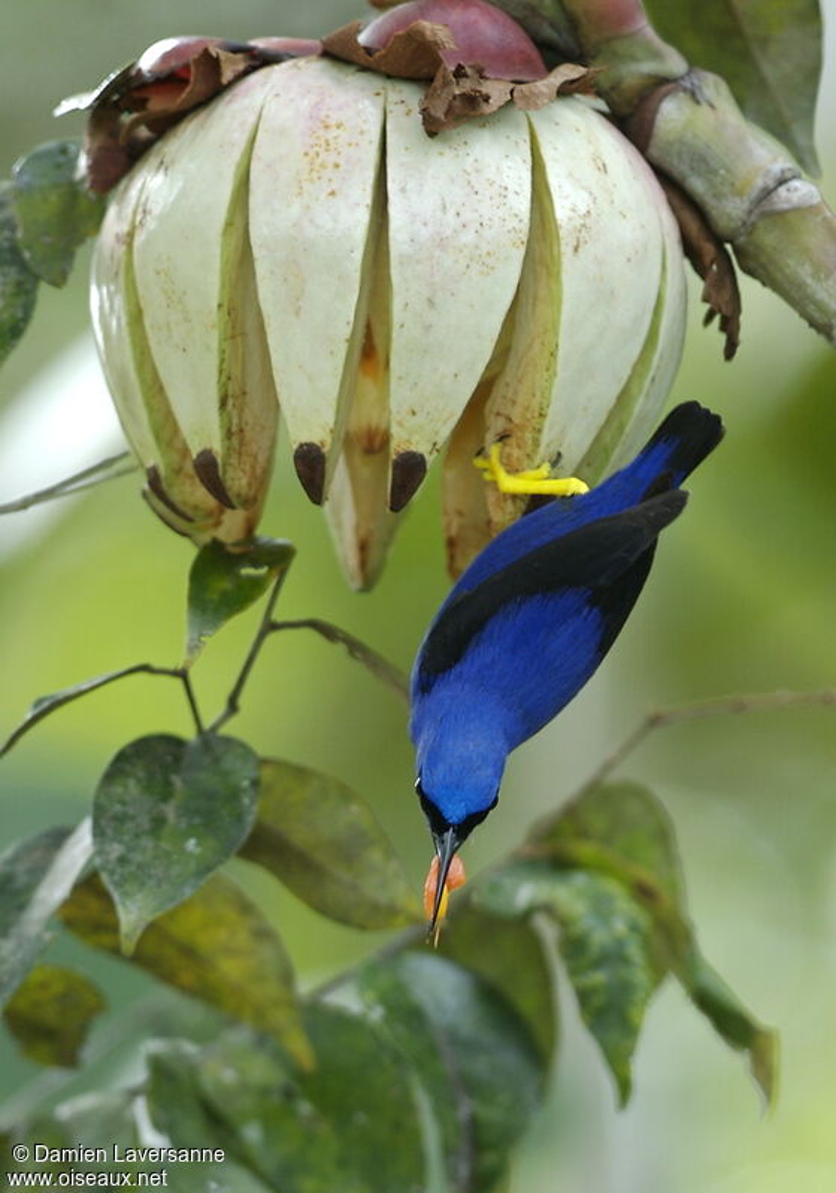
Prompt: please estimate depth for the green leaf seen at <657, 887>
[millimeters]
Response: 476 mm from the camera.

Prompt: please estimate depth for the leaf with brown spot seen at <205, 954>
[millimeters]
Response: 450 mm from the camera.

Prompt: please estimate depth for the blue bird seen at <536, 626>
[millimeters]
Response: 433 mm from the camera.

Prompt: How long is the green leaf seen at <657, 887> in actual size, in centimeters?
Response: around 7 cm

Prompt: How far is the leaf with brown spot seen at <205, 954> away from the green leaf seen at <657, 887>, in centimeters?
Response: ~9 cm

